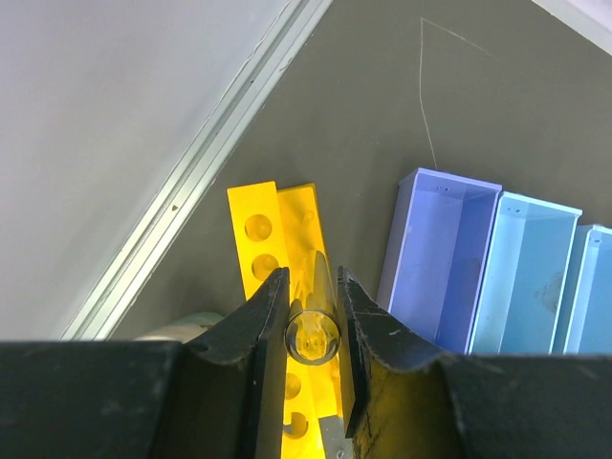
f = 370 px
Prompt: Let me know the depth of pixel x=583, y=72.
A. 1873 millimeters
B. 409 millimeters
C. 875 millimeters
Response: B.

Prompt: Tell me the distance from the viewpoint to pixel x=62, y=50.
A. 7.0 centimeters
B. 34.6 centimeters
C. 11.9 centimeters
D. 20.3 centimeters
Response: D.

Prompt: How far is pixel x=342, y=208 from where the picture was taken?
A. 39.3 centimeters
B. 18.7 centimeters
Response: A.

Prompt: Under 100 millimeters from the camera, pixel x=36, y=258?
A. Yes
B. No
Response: B.

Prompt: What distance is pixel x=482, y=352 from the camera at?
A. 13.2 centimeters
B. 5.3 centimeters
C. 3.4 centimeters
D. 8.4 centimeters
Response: C.

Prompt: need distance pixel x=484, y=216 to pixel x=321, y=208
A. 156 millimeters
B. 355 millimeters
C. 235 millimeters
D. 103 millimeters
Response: A.

